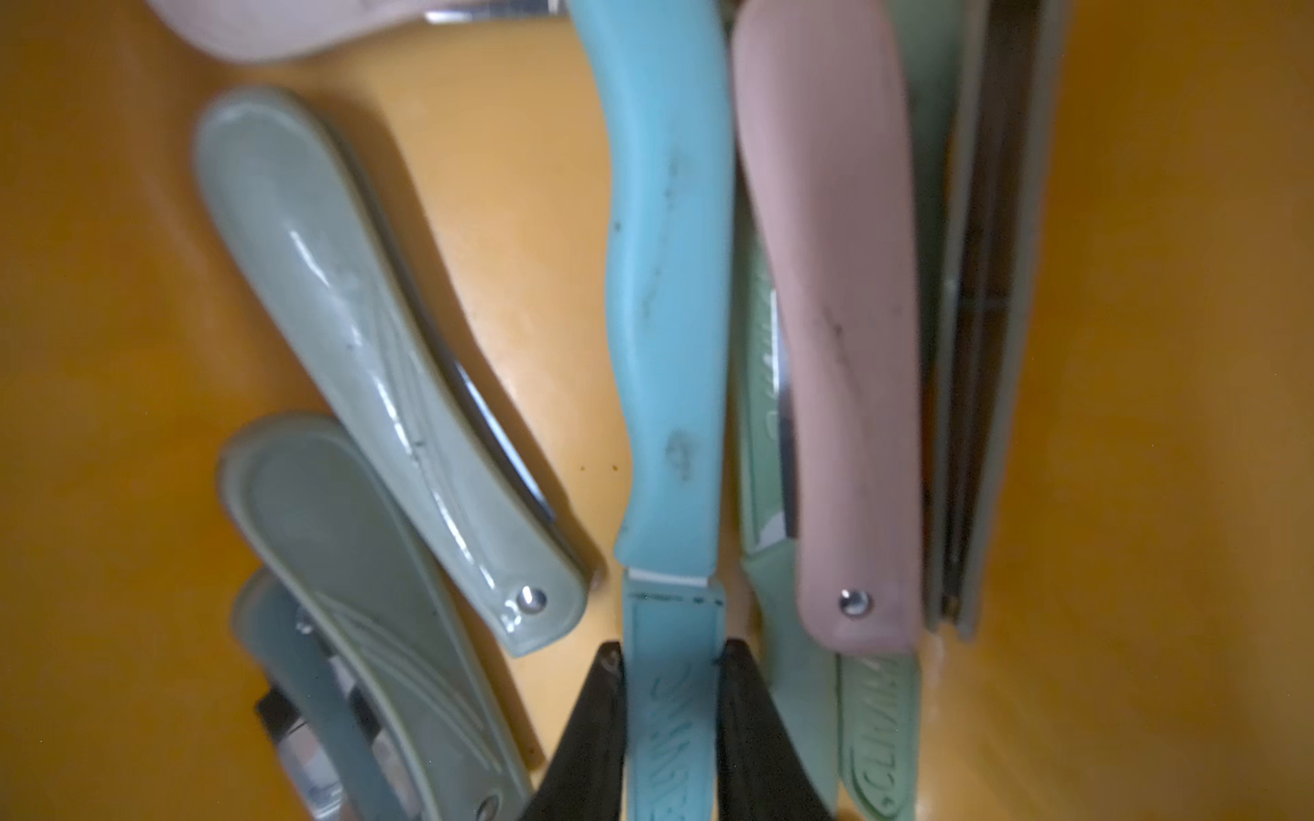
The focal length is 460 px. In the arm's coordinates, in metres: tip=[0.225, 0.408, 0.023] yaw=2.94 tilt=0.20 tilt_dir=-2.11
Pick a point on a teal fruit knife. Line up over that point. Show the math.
Teal fruit knife: at (303, 232)
Spot straight below the gripper: (662, 671)
Offset right in the image: about -0.054 m
Offset up in the image: about 0.080 m
Image right, in the arm's axes = (cos(yaw), sin(yaw)) = (cos(2.94), sin(2.94)) = (-0.980, 0.200)
Image up, in the arm's axes = (-sin(yaw), cos(yaw)) = (-0.200, -0.980)
Move = offset right * image right + offset up * image up = -0.054 * (-0.980, 0.200) + 0.080 * (-0.200, -0.980) = (0.037, -0.089) m
New position = tip + move = (0.225, 0.408) + (0.037, -0.089) = (0.262, 0.319) m
Distance to move = sqrt(0.037^2 + (-0.089)^2) = 0.096 m
Lined up before moving (within 0.02 m)? 0.096 >= 0.02, so no
